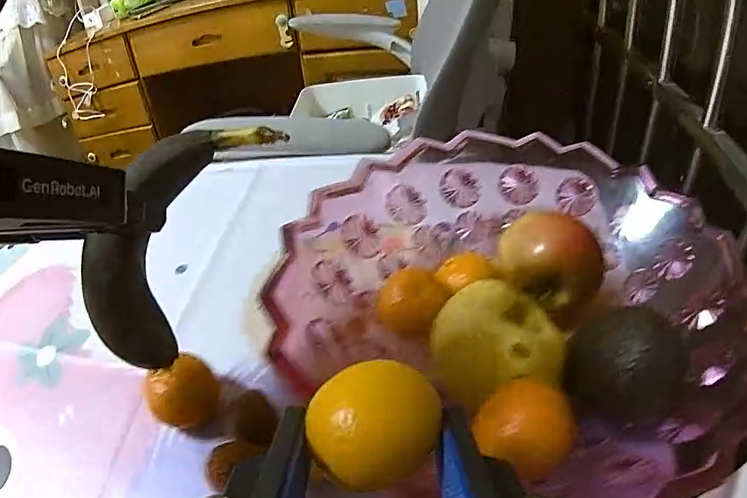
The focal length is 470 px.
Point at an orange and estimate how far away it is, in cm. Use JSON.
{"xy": [373, 421], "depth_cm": 10.6}
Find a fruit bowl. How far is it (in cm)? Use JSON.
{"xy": [716, 307], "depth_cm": 21.9}
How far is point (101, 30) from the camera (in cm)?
104.6
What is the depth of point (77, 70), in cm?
109.2
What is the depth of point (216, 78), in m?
1.522
